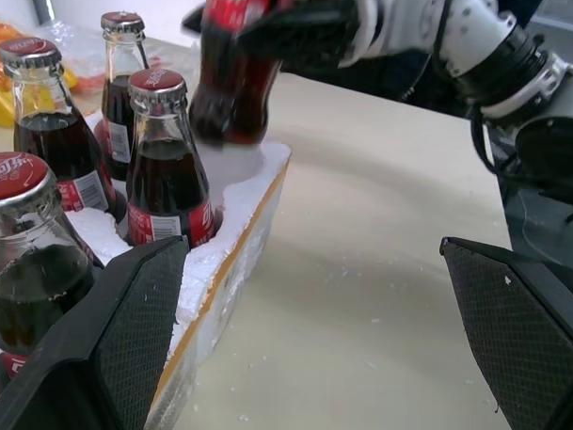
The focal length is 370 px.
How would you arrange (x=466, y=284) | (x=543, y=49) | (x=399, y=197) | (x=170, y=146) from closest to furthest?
(x=466, y=284) < (x=170, y=146) < (x=543, y=49) < (x=399, y=197)

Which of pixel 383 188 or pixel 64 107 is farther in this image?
pixel 383 188

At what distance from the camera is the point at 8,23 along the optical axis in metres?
0.479

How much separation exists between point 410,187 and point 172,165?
35.2 cm

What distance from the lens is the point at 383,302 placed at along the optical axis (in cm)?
32.7

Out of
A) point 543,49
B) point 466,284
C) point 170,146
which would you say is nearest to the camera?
point 466,284

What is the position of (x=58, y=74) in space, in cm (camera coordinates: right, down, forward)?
(-12.7, -7.8, 20.4)

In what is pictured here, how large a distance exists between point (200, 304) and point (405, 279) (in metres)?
0.222

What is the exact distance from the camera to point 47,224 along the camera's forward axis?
123 millimetres

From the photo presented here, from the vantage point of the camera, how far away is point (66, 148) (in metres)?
0.219

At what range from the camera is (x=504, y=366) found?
0.074m

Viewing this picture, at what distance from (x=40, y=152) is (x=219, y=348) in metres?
0.177

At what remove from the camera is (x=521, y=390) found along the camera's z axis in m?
0.069

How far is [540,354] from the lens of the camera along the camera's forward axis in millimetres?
64

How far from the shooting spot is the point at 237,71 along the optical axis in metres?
0.229

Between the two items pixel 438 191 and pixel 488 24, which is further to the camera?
pixel 438 191

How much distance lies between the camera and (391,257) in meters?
0.373

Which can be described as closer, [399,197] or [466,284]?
[466,284]

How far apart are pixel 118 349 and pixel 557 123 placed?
1.001ft

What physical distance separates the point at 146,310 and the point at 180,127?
5.73 inches

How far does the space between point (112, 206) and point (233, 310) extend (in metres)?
0.121

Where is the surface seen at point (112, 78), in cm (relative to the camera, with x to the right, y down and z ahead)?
(-13.1, -10.3, 27.7)

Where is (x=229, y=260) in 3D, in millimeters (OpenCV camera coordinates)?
(-36, 29, 233)
